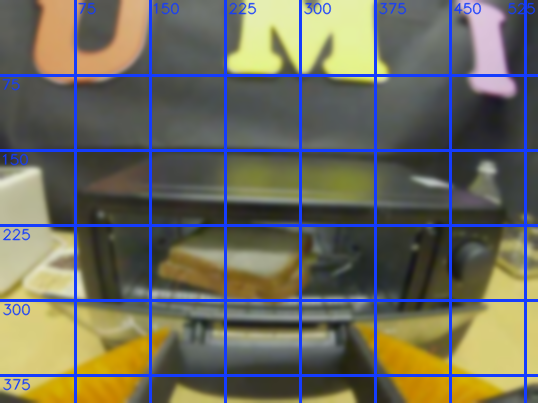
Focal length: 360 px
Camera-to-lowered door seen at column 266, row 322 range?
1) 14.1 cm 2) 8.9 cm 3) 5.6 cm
1) 14.1 cm
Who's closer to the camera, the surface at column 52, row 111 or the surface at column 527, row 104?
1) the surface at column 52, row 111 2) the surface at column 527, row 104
1) the surface at column 52, row 111
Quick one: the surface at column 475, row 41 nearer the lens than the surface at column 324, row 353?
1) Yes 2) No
2) No
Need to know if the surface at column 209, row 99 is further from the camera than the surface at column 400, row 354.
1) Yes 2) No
1) Yes
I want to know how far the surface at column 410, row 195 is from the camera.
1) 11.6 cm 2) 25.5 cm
2) 25.5 cm
